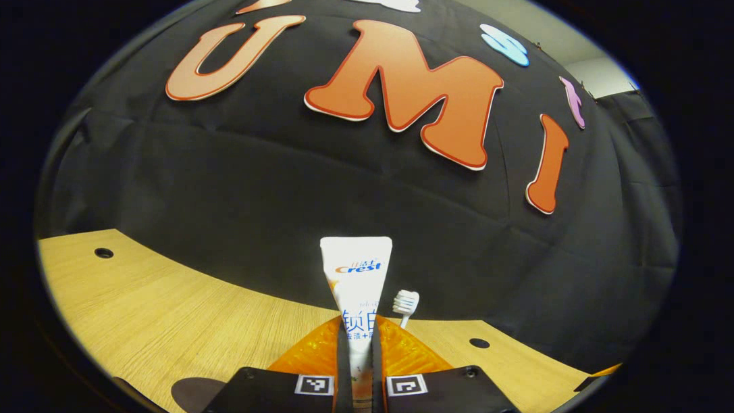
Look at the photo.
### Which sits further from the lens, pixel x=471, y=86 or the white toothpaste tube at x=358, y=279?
pixel x=471, y=86

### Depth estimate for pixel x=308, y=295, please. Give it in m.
0.392 meters

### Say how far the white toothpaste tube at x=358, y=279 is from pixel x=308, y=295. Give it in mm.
336 millimeters

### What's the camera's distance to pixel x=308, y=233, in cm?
37.4 centimeters

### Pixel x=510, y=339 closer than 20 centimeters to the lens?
no

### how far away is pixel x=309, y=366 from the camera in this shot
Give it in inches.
2.6 inches

